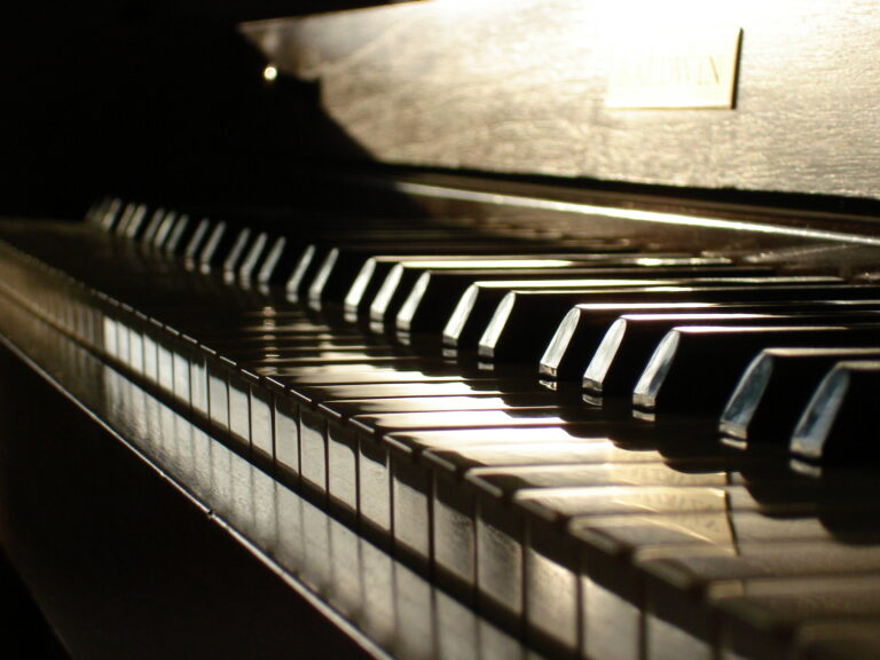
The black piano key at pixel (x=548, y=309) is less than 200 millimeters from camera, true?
no
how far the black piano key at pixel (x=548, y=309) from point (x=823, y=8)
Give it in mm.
about 110 millimeters
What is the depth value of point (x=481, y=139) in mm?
about 605 millimeters
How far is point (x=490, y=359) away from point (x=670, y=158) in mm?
about 124 millimeters
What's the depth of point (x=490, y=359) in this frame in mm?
about 400 millimeters
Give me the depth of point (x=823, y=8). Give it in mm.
about 450 millimeters
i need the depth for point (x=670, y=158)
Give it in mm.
about 501 millimeters
